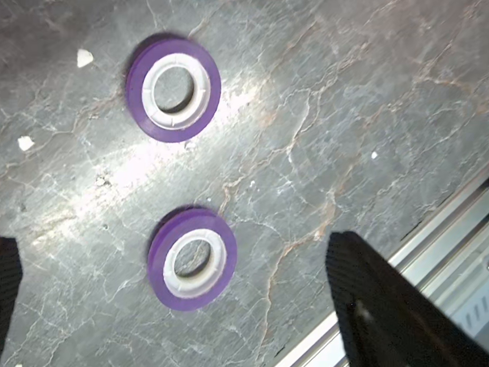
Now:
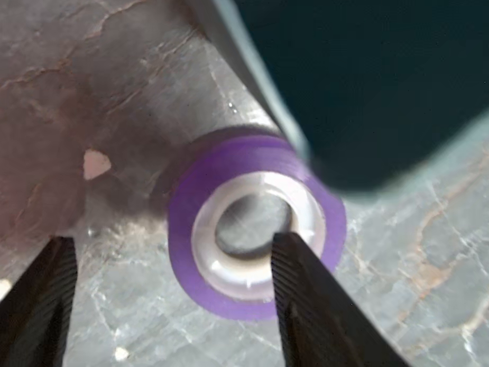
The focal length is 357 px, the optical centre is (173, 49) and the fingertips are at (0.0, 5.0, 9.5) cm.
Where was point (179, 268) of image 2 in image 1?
[135, 114]
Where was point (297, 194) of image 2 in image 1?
[195, 66]
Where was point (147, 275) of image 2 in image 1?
[115, 126]
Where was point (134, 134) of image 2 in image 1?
[106, 39]
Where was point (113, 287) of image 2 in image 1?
[95, 136]
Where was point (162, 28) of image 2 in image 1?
out of view
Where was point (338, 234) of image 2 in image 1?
[217, 88]
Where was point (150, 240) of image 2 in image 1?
[116, 103]
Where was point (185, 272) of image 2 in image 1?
[139, 116]
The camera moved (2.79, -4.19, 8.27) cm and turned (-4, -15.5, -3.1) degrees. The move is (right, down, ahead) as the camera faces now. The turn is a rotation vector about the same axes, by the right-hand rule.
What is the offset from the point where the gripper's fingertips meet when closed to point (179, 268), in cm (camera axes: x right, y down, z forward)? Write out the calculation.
Same point in image 1: (135, 114)
Lens distortion: small
With the camera's turn undone = (135, 114) rotated by (4, 15.5, 3.1) degrees = (229, 89)
Parallax in y = 89 − 268 = -179 px
Pixels from centre = 89 − 49 = 40 px
Depth = (focal length × move down − pixels from centre × move ahead) / parallax = (357 × (-4.19) − 40 × 8.27) / (-179) = (-1495.83 − 330.8) / (-179) = -1826.63 / (-179) = 10.2 cm
Right of the camera ≈ 0.2 cm
Down from the camera ≈ 5.9 cm
Offset = (right, down, depth) − fingertips = (0.2, 5.9, 10.2) − (0.0, 5.0, 9.5) = (0.2, 0.9, 0.7) cm
Would the fingertips close on that exact spot? maybe
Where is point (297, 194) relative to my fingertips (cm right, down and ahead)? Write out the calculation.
Same point in image 1: (195, 66)
Lens distortion: small
With the camera's turn undone = (195, 66) rotated by (4, 15.5, 3.1) degrees = (296, 45)
Parallax in y = 45 − 194 = -149 px
Pixels from centre = 45 − 49 = -4 px
Depth = (focal length × move down − pixels from centre × move ahead) / parallax = (357 × (-4.19) − (-4) × 8.27) / (-149) = (-1495.83 − (-33.08)) / (-149) = -1462.75 / (-149) = 9.8 cm
Right of the camera ≈ 3.4 cm
Down from the camera ≈ 3.7 cm
Offset = (right, down, depth) − fingertips = (3.4, 3.7, 9.8) − (0.0, 5.0, 9.5) = (3.4, -1.3, 0.3) cm
Would the fingertips close on that exact spot? maybe
